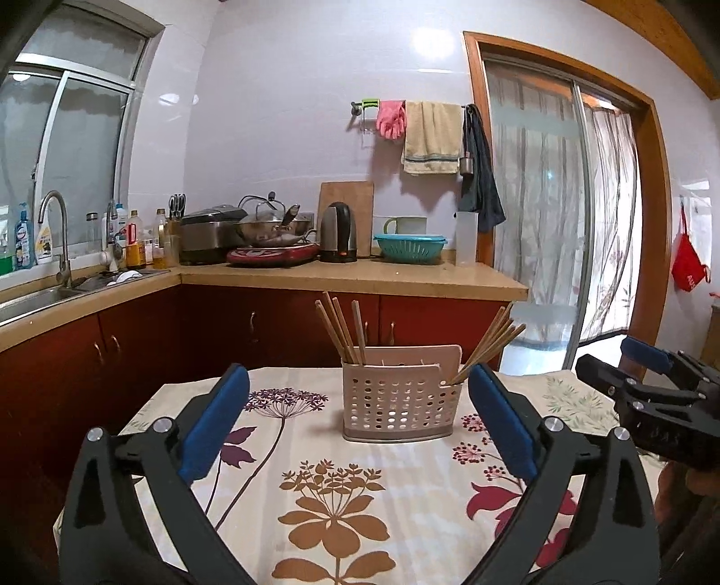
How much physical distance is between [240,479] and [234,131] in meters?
1.628

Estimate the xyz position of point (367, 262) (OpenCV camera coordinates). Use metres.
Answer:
(0.033, -0.108, 1.064)

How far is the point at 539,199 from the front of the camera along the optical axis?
50.40 inches

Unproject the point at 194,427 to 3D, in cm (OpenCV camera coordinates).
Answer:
(-5.3, 4.4, 7.0)

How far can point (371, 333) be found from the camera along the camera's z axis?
78.8 cm

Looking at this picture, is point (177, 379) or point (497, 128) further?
point (497, 128)

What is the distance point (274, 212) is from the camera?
3.086ft

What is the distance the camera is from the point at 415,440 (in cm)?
39.6

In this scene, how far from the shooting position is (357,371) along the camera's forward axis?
14.61 inches

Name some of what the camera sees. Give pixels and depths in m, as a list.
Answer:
- perforated holder (401, 401): 0.380 m
- flowered desk (333, 495): 0.290 m

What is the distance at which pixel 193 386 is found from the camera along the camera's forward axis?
0.515 metres

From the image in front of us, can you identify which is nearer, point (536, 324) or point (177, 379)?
point (177, 379)

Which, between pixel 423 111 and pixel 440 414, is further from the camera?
pixel 423 111

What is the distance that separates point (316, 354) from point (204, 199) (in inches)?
47.85

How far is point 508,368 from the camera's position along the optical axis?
150.5 centimetres

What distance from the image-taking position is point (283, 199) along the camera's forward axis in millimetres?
1314

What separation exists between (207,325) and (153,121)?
1.268 m

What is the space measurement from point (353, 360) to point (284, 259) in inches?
24.93
